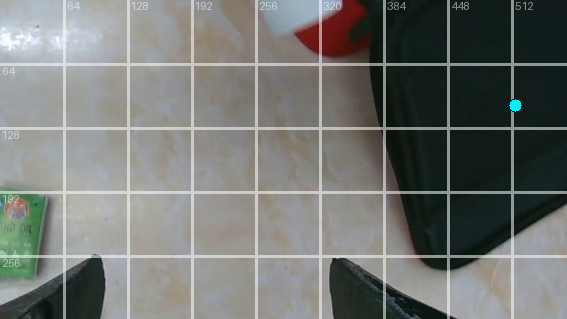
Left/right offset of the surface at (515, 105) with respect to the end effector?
21.7 centimetres to the right
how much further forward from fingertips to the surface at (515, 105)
~18.2 centimetres
